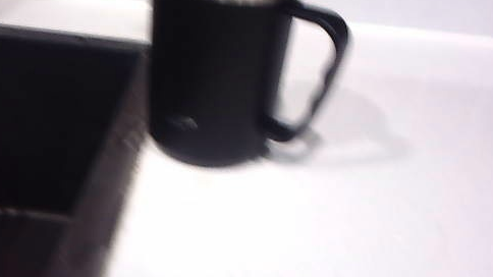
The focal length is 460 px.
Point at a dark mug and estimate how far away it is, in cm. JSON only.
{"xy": [227, 4], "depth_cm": 22.4}
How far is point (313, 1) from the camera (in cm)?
50.2
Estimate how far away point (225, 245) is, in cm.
23.4
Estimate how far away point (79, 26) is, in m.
0.454
